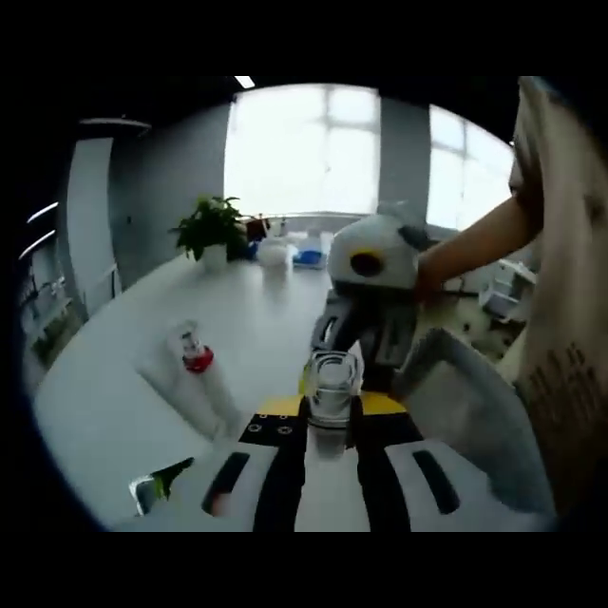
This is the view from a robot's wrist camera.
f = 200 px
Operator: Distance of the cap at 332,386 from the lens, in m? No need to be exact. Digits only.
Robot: 0.10
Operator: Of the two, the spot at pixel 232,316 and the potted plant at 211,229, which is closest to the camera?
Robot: spot at pixel 232,316
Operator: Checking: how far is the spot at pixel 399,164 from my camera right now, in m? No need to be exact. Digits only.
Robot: 1.68
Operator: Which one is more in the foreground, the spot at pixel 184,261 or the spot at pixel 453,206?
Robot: spot at pixel 184,261
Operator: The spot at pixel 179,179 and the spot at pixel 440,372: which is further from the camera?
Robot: spot at pixel 179,179
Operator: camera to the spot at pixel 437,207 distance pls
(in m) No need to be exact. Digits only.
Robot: 1.91
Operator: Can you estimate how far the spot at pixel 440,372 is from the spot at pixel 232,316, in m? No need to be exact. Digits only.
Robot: 0.51
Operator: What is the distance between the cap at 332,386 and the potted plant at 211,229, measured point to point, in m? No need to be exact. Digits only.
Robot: 0.90
